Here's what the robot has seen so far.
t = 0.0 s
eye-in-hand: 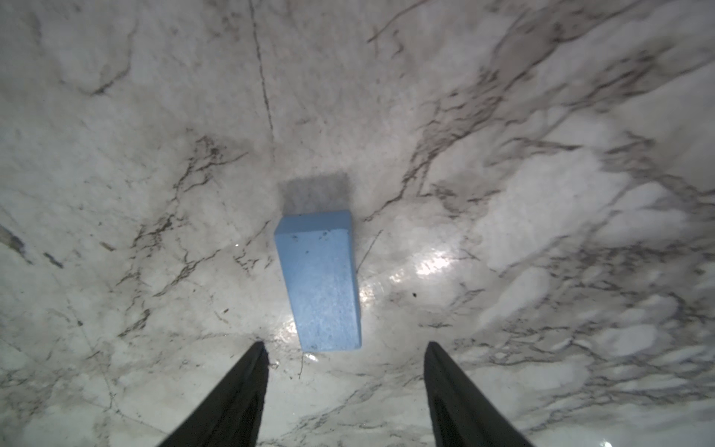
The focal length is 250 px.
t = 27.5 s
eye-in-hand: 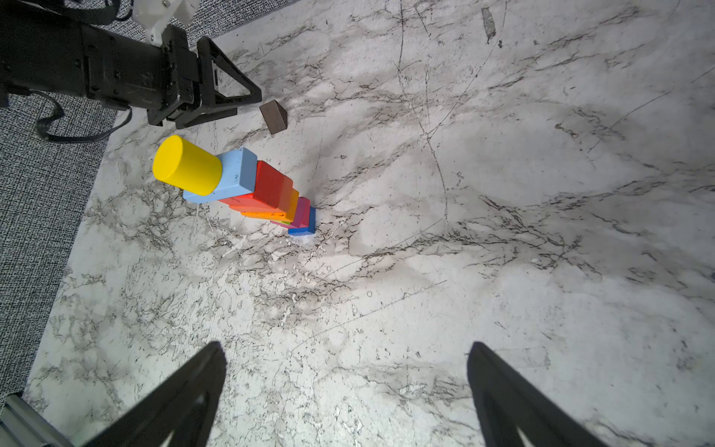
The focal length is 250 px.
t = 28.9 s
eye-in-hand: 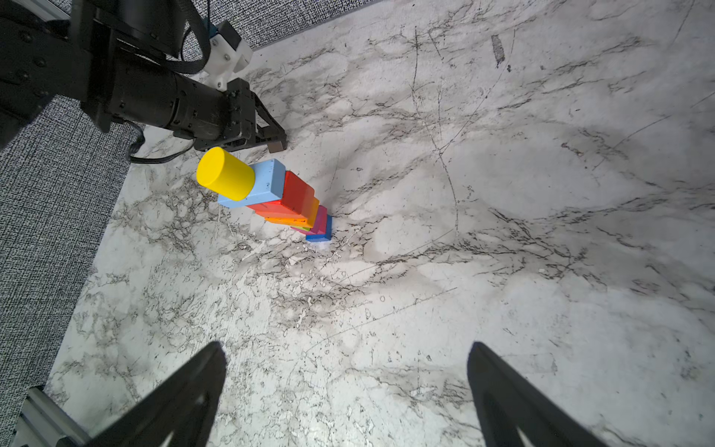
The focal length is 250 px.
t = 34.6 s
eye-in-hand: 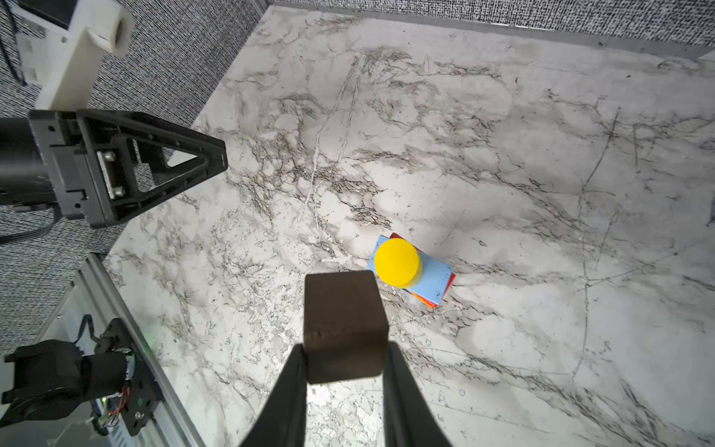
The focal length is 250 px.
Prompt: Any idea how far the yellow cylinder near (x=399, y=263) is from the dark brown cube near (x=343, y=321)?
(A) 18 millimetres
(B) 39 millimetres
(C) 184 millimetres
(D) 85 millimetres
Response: D

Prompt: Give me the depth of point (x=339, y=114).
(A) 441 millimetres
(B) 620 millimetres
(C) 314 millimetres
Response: A

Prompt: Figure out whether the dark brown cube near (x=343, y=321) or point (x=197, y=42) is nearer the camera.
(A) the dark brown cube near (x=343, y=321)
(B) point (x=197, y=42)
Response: A

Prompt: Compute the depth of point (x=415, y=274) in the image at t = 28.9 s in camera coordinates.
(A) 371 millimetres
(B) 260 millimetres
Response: B

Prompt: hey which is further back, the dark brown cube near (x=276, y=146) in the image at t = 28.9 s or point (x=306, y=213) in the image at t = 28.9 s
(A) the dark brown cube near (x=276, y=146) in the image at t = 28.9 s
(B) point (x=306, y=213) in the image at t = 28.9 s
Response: A

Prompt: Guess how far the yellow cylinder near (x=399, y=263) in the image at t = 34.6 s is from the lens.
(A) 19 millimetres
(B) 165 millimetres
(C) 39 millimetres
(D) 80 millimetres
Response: B

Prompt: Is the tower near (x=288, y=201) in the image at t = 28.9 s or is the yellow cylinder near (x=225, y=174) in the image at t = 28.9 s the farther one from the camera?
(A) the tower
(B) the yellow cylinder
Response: A

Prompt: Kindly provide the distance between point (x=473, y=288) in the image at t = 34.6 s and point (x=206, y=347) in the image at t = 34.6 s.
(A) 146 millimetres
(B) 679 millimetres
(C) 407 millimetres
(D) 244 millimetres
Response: C

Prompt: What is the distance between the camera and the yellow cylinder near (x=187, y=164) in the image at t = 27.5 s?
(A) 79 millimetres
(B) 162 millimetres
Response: B

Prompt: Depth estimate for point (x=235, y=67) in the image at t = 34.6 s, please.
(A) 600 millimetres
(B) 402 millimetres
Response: A

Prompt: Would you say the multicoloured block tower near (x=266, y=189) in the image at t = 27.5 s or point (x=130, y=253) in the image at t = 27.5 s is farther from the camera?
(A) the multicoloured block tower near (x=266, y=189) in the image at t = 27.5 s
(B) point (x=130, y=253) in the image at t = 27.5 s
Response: B

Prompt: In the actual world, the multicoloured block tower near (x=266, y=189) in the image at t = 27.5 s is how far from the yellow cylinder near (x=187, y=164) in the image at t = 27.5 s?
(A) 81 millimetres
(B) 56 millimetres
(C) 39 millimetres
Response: B

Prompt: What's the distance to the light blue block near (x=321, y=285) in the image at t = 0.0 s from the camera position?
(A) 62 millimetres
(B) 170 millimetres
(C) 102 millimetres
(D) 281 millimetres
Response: C

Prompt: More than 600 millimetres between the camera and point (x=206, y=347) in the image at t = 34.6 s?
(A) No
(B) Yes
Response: A

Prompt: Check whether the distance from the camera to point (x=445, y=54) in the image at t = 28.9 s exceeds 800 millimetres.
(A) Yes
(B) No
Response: B

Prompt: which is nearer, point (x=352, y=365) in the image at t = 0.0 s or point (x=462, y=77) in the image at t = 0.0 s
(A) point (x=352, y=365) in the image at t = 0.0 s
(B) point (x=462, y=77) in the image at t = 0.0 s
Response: B

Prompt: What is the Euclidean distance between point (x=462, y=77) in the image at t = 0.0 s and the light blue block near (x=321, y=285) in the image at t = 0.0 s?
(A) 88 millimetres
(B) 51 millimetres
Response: A

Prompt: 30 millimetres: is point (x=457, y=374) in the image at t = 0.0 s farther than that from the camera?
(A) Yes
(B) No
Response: A

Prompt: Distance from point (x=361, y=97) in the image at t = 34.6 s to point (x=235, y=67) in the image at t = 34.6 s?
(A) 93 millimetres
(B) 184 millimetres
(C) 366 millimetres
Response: C

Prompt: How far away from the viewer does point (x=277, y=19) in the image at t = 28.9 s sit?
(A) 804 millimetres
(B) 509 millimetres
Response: B

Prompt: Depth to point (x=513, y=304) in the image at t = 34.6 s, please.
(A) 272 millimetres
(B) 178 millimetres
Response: A

